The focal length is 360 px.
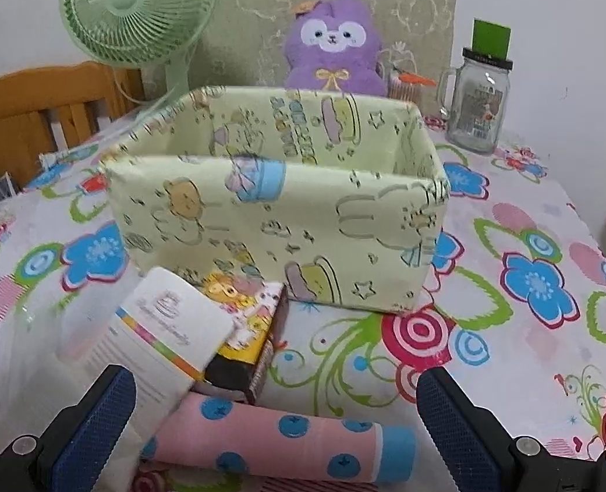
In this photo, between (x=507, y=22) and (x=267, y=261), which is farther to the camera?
(x=507, y=22)

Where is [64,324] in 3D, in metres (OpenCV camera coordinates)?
(-0.169, 0.054, 0.209)

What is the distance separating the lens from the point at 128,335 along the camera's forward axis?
16.7 cm

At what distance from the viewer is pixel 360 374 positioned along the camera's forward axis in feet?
0.637

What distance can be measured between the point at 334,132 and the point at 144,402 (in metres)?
0.254

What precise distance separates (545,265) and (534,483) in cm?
28.5

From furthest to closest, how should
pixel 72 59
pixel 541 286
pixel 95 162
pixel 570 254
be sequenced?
pixel 72 59
pixel 95 162
pixel 570 254
pixel 541 286

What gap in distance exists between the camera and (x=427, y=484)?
14.2 centimetres

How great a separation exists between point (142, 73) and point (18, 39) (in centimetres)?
38.9

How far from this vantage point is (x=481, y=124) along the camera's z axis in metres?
0.427

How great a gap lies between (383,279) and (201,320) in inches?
4.11

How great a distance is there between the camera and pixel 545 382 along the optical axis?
0.184m

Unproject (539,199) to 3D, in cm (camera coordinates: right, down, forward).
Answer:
(29.1, -6.1, 37.0)

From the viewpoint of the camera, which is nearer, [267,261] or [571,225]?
[267,261]

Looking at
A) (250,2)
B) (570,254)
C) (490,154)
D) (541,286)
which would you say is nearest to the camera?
(541,286)

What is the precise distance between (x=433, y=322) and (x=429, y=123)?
1.365ft

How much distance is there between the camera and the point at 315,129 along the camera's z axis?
0.304m

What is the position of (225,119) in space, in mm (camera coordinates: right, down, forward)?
(-69, -117, 310)

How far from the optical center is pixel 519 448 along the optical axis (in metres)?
0.063

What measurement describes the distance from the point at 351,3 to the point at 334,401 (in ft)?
1.777

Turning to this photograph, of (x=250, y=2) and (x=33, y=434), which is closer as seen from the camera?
(x=33, y=434)

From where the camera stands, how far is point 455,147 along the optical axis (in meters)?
0.467

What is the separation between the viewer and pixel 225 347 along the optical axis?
18.0 cm
